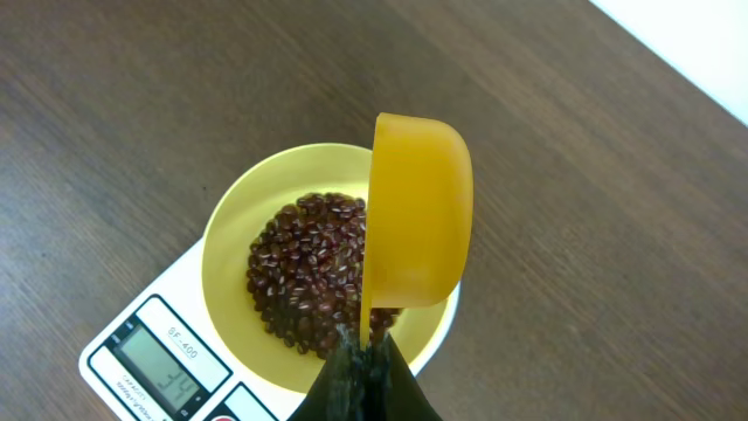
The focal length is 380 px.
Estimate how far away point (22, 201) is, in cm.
25.3
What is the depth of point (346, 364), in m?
0.073
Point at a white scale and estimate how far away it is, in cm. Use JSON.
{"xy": [159, 367], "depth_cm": 21.8}
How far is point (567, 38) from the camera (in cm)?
33.4
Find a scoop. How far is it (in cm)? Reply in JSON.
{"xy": [418, 212], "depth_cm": 10.5}
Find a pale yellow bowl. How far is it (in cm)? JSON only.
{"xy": [325, 167], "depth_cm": 20.6}
